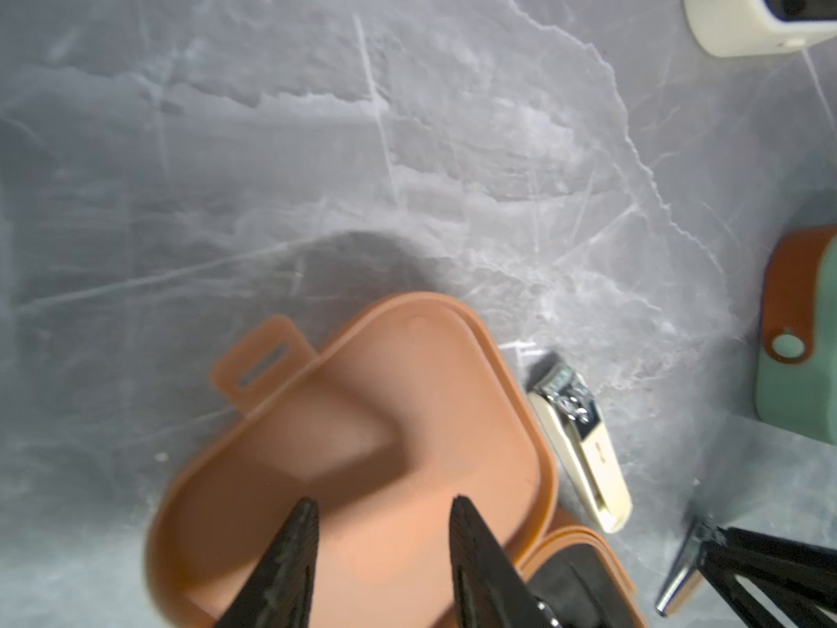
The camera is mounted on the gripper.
How far does the lid at (394, 413) sit from the gripper fingertips, in centimeters? Write numbers in words.
three centimetres
